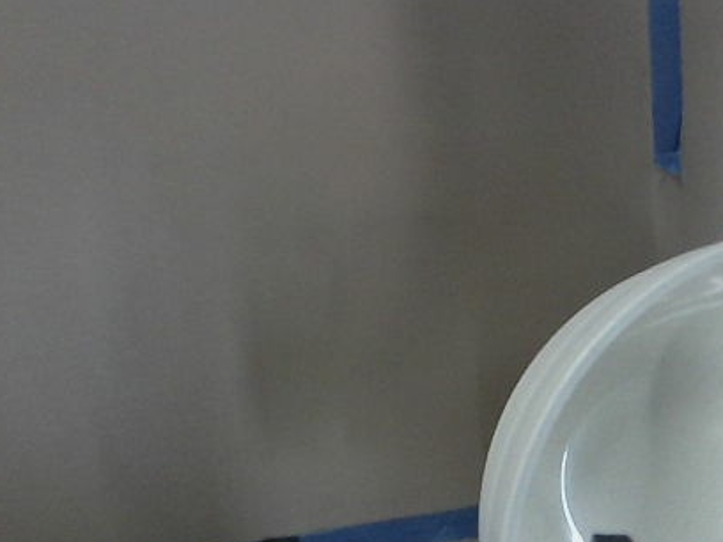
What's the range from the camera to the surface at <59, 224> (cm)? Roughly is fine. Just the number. 21
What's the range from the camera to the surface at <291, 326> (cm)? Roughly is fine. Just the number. 23
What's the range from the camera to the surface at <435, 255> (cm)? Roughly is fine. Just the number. 23
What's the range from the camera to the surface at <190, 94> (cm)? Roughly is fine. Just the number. 22
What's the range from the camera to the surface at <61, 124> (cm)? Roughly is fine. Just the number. 21
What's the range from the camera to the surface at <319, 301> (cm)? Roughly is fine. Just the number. 23
